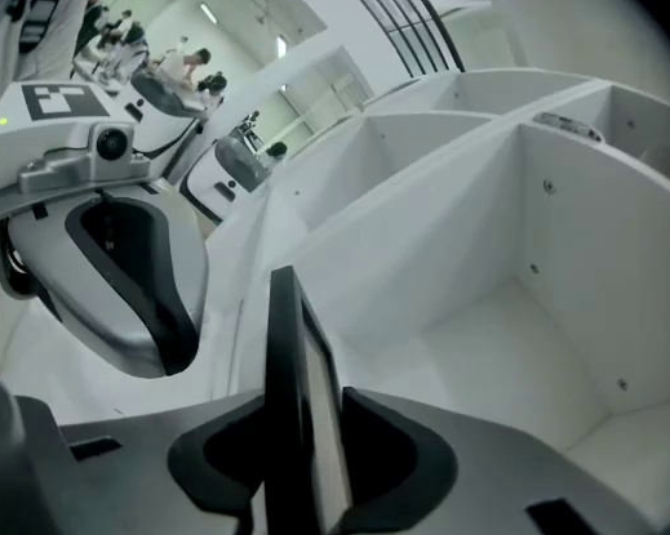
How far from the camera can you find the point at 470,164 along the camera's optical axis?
15.4 centimetres

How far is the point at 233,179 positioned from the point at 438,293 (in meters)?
1.460

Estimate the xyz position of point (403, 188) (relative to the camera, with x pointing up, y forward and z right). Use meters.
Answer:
(0.069, 0.165, 0.060)

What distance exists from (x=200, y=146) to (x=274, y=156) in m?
1.196

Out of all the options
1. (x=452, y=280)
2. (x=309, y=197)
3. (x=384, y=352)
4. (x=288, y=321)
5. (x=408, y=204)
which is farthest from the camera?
(x=309, y=197)

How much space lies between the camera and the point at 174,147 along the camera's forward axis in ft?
3.687

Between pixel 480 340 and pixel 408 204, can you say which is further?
pixel 480 340

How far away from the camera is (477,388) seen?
209 mm

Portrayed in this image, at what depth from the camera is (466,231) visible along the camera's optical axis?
0.199m

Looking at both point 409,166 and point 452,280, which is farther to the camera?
point 452,280

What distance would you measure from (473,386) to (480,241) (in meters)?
0.191

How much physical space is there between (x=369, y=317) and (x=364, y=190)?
1.449 feet

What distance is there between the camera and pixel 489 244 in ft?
0.717

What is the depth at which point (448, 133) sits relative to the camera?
0.249m

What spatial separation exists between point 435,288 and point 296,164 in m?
0.469

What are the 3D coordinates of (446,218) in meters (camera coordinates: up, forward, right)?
(0.050, 0.185, 0.111)

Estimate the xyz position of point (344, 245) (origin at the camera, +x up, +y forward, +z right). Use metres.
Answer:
(0.020, 0.180, 0.008)

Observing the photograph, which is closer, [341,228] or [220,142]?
[341,228]

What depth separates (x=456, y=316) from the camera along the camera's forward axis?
0.950 feet

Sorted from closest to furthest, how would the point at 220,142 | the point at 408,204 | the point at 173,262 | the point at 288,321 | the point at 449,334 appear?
1. the point at 173,262
2. the point at 288,321
3. the point at 408,204
4. the point at 449,334
5. the point at 220,142

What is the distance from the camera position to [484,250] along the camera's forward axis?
0.223m

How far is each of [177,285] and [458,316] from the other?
13.89 inches

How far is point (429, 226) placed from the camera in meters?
0.186
